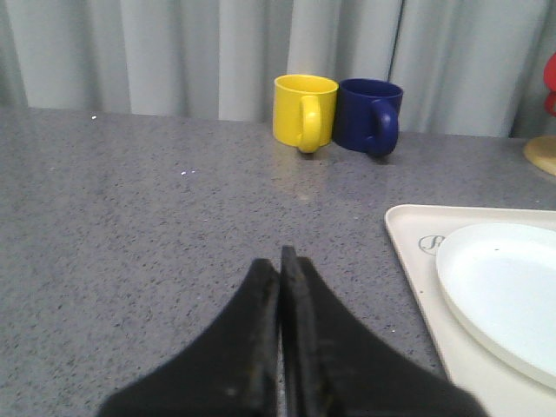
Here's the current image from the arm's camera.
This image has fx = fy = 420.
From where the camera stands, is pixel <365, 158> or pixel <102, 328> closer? pixel <102, 328>
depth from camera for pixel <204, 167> 52.5 cm
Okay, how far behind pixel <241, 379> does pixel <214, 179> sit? 43.4 cm
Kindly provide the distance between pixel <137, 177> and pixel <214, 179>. 8.7 cm
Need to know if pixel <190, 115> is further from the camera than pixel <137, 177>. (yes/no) yes
